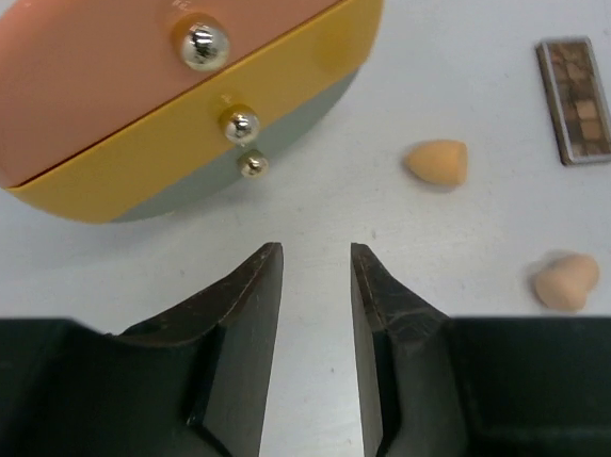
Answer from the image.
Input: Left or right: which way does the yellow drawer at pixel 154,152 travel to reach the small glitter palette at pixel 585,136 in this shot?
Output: Right.
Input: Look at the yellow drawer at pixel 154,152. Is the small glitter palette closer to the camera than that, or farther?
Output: Farther.
